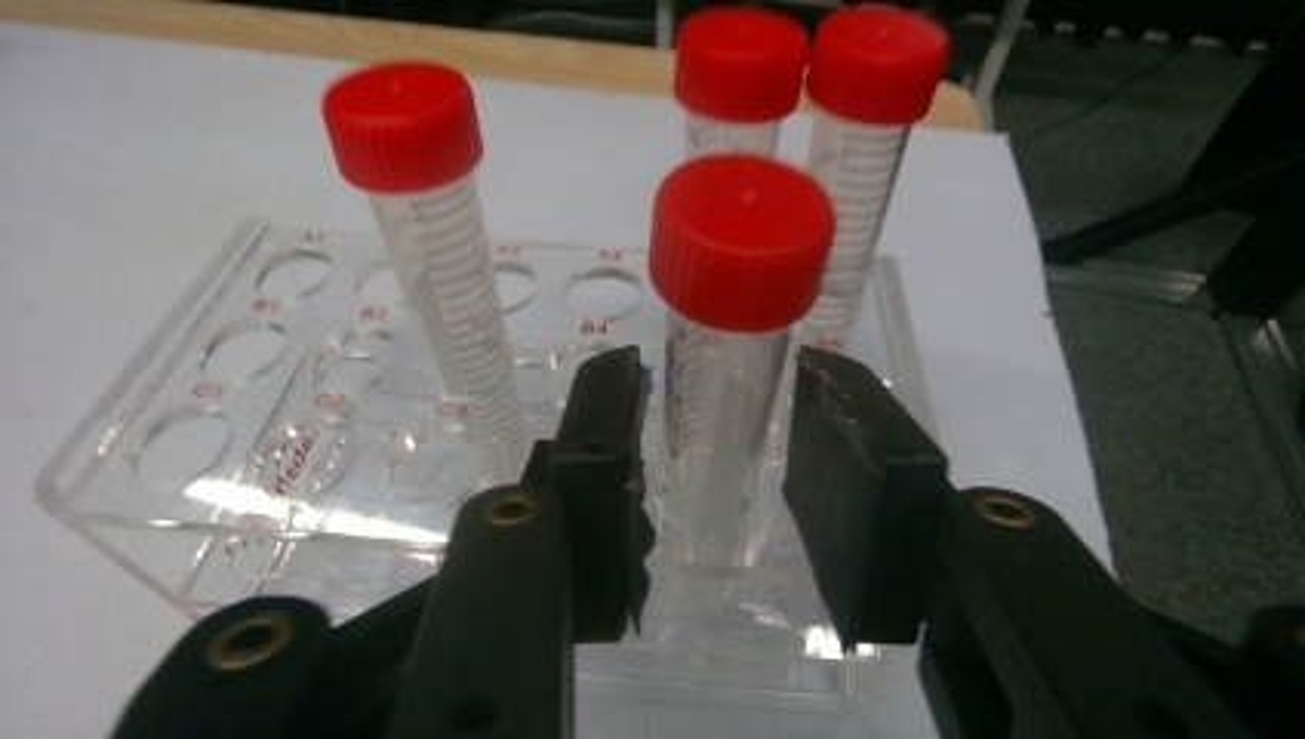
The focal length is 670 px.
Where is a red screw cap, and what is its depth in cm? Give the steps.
Pixel: (740, 44)
Edges: (679, 58), (805, 70)
Size in pixels = sqrt((805 - 679)^2 + (70 - 58)^2) = 127 px
Actual size: about 2.0 cm
Distance from the camera = focal length * actual size / size in pixels = 670 * 2.0 / 127 = 10.6 cm
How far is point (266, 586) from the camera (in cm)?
17.3
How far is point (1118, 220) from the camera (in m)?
1.089
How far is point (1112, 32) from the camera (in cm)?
177.4
